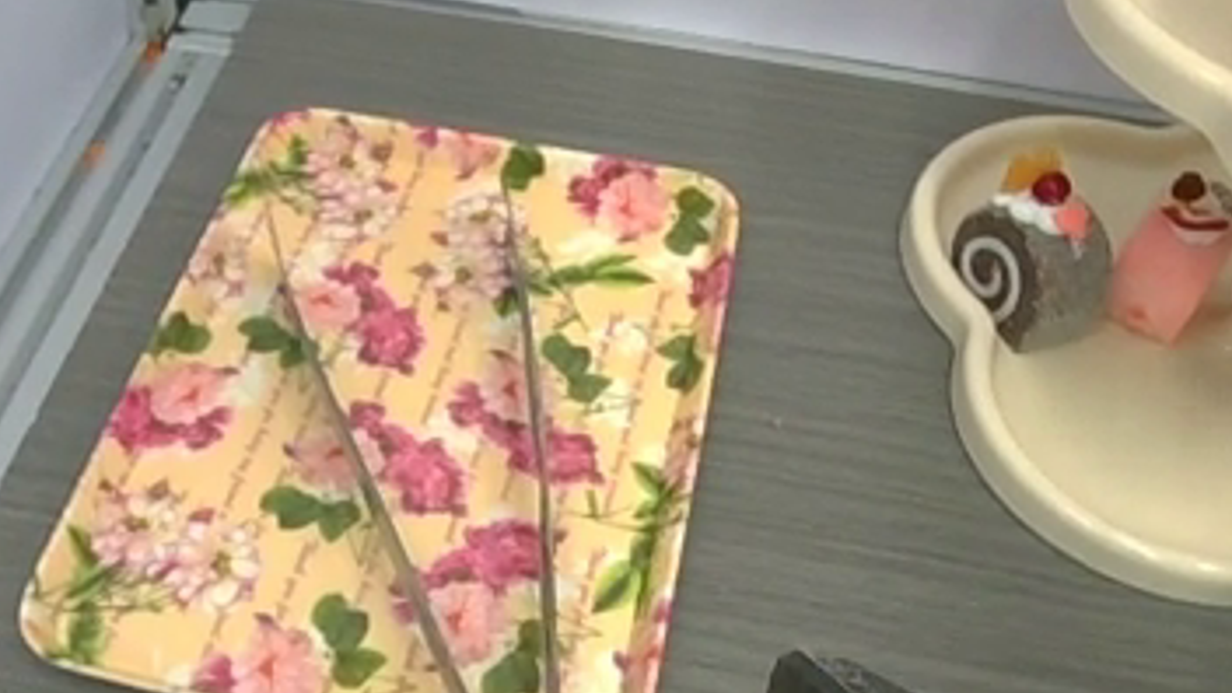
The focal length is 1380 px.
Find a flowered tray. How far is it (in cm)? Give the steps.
Location: (215, 568)
Opposite edges: (134, 376), (689, 492)
Size in pixels = sqrt((689 - 134)^2 + (492 - 376)^2) = 567 px
Real size ≈ 21.7 cm
Depth = focal length * real size / size in pixels = 1380 * 21.7 / 567 = 52.8 cm
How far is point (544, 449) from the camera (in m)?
0.51
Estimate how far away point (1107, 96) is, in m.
0.65
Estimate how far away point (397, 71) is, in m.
0.66
